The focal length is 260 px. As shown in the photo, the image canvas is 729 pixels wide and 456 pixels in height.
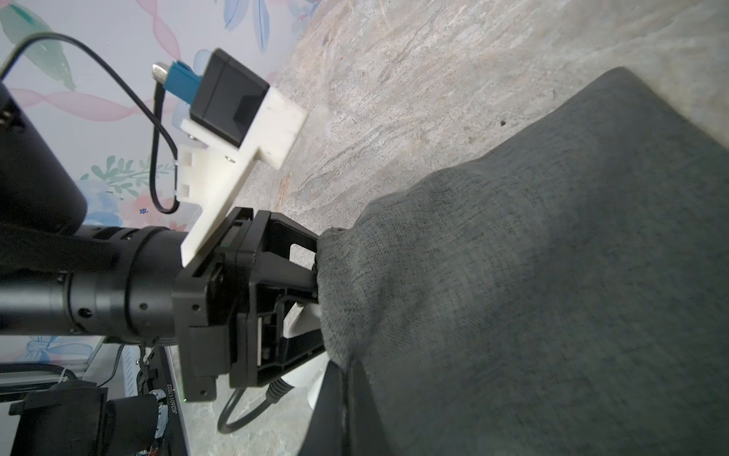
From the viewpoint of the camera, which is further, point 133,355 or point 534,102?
point 133,355

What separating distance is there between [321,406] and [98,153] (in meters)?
0.570

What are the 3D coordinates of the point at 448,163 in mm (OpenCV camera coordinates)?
(90, -54, 228)

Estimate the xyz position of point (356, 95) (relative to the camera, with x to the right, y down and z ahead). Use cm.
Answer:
(1.0, -15.6, 32.4)

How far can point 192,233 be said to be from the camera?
118 millimetres

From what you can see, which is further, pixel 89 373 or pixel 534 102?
pixel 89 373

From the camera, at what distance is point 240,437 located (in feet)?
0.952

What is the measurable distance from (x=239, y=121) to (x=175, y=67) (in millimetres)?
41

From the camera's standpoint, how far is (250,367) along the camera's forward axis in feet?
0.393

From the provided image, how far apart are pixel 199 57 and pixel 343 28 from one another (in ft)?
0.863

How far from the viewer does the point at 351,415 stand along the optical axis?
0.226 ft

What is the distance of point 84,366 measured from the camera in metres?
0.504

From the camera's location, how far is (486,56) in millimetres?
240

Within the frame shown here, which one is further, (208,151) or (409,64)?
(409,64)

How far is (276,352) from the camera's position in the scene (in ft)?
0.426

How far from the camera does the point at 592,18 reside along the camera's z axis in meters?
0.200

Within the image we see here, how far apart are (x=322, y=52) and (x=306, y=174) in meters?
0.203

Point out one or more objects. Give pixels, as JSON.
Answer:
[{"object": "grey drawstring pouch", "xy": [532, 257]}]
